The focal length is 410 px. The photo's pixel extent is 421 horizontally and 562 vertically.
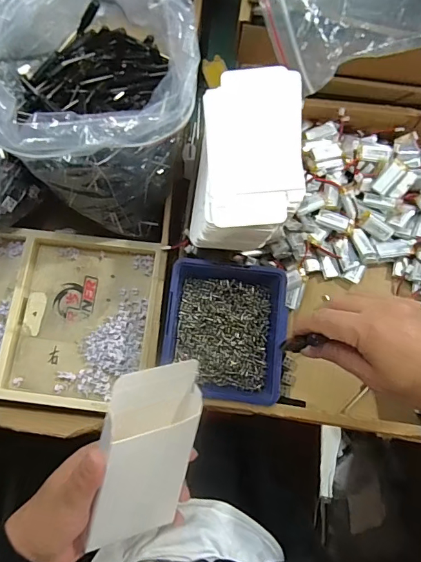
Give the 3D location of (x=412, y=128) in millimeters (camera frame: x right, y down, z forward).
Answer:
(244, -186, 515)

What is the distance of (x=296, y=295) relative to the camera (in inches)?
18.88

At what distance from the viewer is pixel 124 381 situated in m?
0.260

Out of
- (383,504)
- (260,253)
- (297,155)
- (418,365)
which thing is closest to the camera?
(418,365)

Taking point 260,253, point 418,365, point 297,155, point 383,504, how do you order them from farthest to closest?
point 383,504, point 260,253, point 297,155, point 418,365

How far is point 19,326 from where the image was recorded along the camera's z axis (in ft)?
1.550

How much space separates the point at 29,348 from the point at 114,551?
235 millimetres

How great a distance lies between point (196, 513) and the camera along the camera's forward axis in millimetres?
355

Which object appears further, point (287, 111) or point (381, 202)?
point (381, 202)

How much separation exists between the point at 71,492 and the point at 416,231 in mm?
450

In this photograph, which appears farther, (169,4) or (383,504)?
(383,504)

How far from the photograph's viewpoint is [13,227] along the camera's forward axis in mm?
481

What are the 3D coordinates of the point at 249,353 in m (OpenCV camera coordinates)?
(0.041, 0.078, 0.454)

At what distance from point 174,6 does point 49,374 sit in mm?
395

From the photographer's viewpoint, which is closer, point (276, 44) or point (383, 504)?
point (276, 44)

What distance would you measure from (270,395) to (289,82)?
32.1 cm

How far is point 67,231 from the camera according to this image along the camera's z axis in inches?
19.78

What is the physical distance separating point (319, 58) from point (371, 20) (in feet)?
0.224

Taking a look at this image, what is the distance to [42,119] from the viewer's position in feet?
1.142

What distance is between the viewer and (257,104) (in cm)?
42.3

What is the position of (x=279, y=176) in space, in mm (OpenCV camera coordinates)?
(65, -101, 400)

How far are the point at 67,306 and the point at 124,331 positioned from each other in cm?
7.7

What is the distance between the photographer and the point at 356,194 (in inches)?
19.76
